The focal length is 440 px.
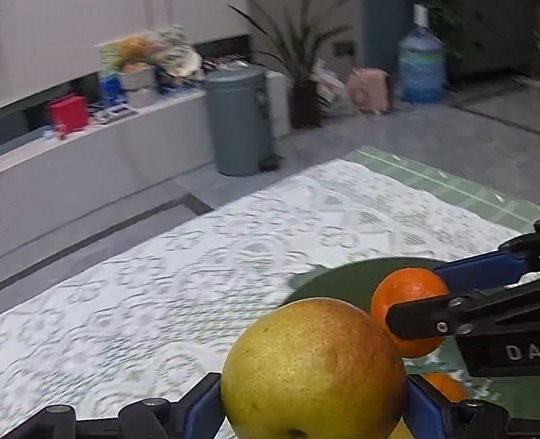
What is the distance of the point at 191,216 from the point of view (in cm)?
148.8

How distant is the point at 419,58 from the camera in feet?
7.46

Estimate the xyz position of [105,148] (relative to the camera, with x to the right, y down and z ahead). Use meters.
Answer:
(-0.630, -0.281, 1.597)

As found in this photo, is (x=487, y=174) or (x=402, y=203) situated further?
(x=487, y=174)

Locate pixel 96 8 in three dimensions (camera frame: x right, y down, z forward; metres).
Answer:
(-0.734, -0.894, 1.592)

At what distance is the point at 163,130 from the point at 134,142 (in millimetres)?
127

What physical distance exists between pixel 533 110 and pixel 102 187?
240.9cm

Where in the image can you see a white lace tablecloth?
(109, 309)

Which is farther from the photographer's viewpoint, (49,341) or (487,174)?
(487,174)

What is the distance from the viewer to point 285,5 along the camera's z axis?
6.749ft

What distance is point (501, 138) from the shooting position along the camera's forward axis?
6.168 feet

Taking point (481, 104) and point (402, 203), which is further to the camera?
point (481, 104)

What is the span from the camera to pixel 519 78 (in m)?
2.94

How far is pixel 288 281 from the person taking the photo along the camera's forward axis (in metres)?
0.45

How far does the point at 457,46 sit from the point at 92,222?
7.544 ft

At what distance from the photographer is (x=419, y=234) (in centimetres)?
50.1

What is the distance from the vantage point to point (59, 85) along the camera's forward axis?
164.9 centimetres

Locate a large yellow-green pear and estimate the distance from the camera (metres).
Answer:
(312,386), 0.112 metres

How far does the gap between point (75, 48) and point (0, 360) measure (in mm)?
1569
